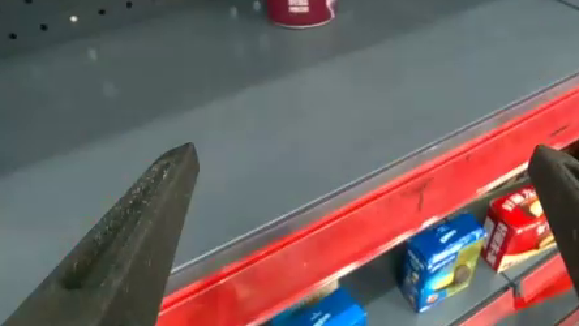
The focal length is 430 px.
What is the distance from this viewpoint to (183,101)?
30.3 centimetres

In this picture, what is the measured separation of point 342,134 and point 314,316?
0.261m

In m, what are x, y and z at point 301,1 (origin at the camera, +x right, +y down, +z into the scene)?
(0.010, -0.126, 0.344)

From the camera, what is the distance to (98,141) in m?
0.282

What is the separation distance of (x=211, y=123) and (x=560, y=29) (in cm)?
29.1

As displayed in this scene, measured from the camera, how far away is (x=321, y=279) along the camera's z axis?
234 mm

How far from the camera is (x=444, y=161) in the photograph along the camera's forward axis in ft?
0.813

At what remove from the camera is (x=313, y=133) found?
269 millimetres

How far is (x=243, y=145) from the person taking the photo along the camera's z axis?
267 mm

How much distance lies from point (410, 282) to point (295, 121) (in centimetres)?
38.9

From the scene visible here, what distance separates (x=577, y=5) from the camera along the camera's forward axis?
36.8cm

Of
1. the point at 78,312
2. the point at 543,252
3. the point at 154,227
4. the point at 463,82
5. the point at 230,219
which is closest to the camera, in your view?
the point at 78,312

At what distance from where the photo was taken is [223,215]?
0.752 feet

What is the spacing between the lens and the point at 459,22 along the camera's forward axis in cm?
35.4

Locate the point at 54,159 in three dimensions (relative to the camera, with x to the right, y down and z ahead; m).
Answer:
(-0.141, -0.001, 0.274)

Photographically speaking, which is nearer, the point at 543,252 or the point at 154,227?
the point at 154,227

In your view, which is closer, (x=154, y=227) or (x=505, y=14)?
(x=154, y=227)

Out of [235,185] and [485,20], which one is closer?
[235,185]

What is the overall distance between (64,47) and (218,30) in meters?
0.123

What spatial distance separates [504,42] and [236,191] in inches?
9.60

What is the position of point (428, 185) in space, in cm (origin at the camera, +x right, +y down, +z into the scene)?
(8.1, 1.3, 24.4)

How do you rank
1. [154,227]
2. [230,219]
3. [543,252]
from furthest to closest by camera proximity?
1. [543,252]
2. [230,219]
3. [154,227]

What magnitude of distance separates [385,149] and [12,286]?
0.669 feet
